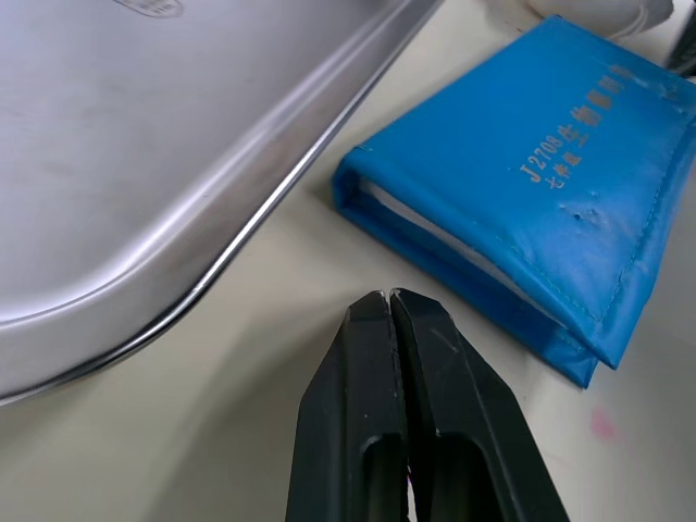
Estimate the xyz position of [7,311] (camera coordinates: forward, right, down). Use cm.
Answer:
(8.5, -6.9, 1.0)

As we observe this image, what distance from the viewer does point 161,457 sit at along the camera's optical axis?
0.270 ft

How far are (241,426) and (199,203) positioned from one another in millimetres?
61

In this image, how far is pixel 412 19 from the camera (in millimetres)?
208

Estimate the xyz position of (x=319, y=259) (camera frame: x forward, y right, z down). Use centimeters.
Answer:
(11.7, -0.9, 0.0)

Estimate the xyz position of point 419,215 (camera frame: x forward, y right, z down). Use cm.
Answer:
(11.7, 1.9, -1.2)

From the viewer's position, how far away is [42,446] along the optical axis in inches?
3.07

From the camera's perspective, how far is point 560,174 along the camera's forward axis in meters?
0.128

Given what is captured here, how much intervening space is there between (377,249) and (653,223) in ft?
0.267

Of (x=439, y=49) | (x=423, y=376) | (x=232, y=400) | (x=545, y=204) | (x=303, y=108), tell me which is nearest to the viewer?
(x=423, y=376)

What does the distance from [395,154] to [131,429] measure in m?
0.092

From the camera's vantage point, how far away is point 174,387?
90 mm

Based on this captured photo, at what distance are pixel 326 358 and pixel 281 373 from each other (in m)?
0.028

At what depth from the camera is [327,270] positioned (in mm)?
116

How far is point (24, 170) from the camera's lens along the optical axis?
11.3 centimetres

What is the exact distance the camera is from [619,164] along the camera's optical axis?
0.138 m

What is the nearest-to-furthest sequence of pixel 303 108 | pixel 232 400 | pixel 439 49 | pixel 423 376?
pixel 423 376 → pixel 232 400 → pixel 303 108 → pixel 439 49

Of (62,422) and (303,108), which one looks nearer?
(62,422)

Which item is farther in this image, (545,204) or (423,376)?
(545,204)

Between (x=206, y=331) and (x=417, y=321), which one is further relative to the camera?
(x=206, y=331)

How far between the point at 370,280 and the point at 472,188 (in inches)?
1.47

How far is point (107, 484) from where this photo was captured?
0.254 ft

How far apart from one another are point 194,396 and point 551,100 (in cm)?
15.4
